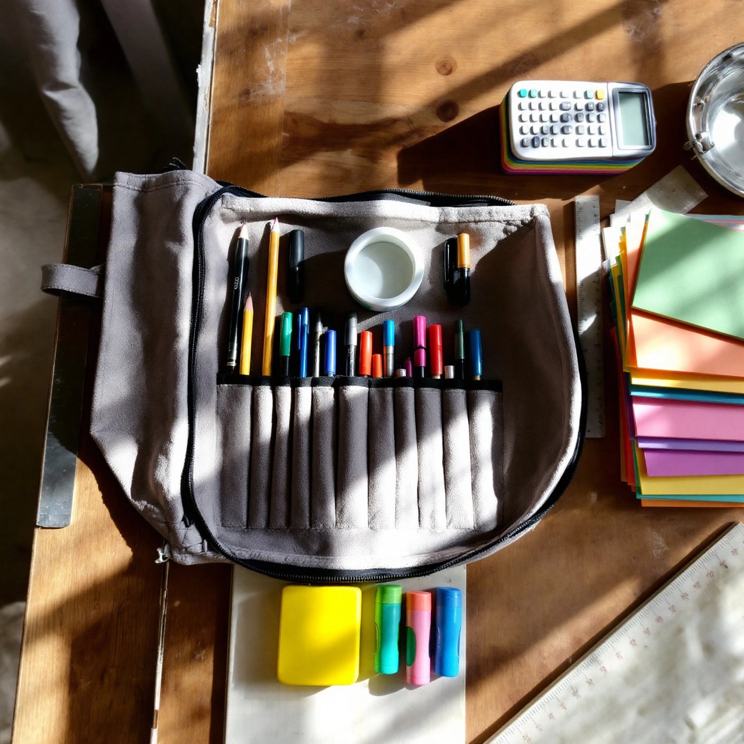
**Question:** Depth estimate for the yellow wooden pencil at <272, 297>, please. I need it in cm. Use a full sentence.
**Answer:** The depth at the yellow wooden pencil at <272, 297> is 75.3 cm.

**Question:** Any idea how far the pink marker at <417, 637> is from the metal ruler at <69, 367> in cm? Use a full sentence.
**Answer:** The pink marker at <417, 637> and the metal ruler at <69, 367> sit about 38.4 cm from each other.

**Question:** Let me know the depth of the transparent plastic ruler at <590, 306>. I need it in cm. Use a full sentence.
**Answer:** The z-distance from the camera to the transparent plastic ruler at <590, 306> is 80.2 cm.

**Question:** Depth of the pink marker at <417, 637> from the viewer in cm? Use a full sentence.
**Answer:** In this image, the depth of the pink marker at <417, 637> is roughly 72.7 cm.

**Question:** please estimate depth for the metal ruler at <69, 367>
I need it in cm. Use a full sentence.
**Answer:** From the viewpoint of this photo, the metal ruler at <69, 367> is 74.7 cm away.

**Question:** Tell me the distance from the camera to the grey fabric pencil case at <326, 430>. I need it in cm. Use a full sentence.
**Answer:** From the viewpoint of this photo, the grey fabric pencil case at <326, 430> is 72.7 cm away.

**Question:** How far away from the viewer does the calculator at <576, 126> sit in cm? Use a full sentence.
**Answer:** The calculator at <576, 126> sits 78.8 cm from the camera.

